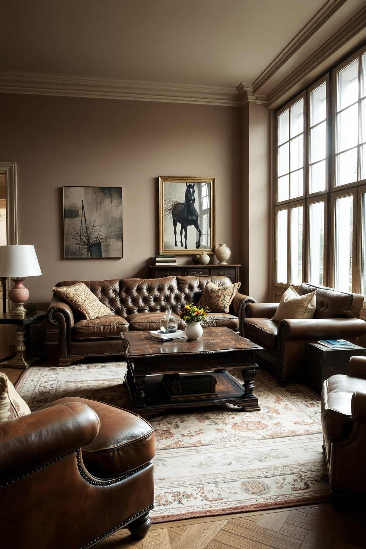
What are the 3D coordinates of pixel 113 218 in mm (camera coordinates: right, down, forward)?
(-1017, -813, 5699)

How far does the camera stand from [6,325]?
6.46m

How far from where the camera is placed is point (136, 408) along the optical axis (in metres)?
2.90

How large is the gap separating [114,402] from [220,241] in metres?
3.48

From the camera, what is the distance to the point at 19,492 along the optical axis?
1229mm

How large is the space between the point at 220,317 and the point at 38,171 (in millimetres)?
3249

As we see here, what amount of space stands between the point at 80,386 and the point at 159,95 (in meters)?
4.26

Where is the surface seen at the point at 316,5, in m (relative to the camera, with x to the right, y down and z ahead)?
(1.29, -2.61, 3.80)

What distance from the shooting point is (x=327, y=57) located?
4.29 m

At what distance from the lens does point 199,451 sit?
2.46 metres

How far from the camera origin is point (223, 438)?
2.62 metres

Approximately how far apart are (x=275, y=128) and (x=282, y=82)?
0.71 meters

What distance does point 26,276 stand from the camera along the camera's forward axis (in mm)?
4961

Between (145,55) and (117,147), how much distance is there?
1.34 metres

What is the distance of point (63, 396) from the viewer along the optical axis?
11.1 feet

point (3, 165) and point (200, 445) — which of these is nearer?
point (200, 445)

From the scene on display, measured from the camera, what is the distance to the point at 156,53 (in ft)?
15.6

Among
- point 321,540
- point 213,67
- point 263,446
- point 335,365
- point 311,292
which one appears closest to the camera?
point 321,540

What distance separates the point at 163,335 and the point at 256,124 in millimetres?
3934

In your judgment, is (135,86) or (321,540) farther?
(135,86)

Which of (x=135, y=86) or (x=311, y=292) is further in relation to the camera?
(x=135, y=86)

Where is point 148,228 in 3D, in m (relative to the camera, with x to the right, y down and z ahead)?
(-0.52, -0.69, 5.85)

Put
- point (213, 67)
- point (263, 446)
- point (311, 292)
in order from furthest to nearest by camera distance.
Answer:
point (213, 67) → point (311, 292) → point (263, 446)
